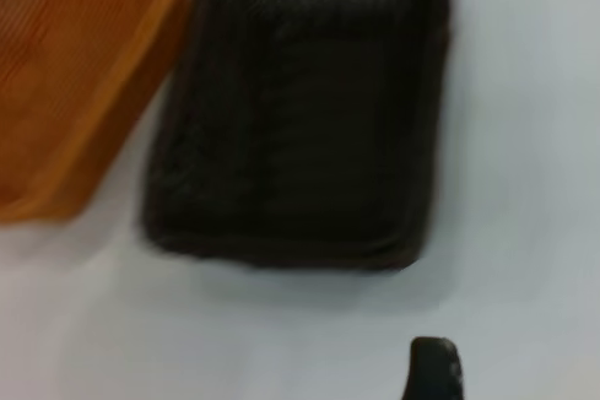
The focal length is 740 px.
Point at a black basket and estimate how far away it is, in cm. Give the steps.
Location: (293, 155)
Edges: (176, 75), (438, 103)
Apparent size = sqrt((438 - 176)^2 + (103 - 75)^2) = 263 px
Physical size ≈ 19.7 cm
Depth = focal length * physical size / apparent size = 740 * 19.7 / 263 = 55.4 cm
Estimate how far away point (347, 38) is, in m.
0.653
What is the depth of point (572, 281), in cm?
51.5
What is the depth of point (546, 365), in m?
0.494
